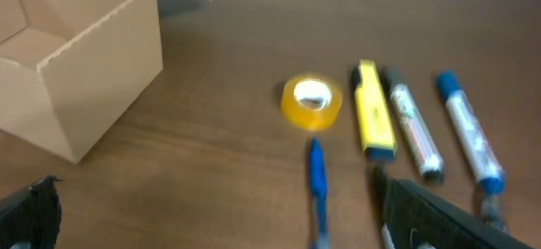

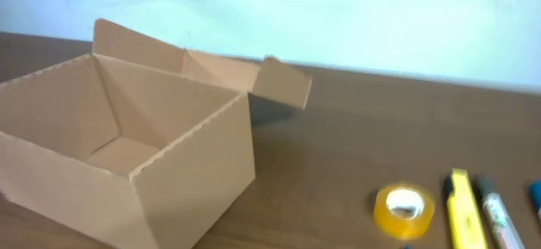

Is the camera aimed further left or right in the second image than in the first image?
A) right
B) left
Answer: B) left
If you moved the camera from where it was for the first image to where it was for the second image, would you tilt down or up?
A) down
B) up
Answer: B) up
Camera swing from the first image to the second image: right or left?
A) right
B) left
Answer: B) left
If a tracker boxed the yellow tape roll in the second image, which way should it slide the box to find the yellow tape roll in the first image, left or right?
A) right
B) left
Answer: B) left
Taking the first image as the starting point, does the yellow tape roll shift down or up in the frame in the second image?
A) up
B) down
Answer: B) down
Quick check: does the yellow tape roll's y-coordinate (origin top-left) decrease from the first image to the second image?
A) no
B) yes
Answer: A) no
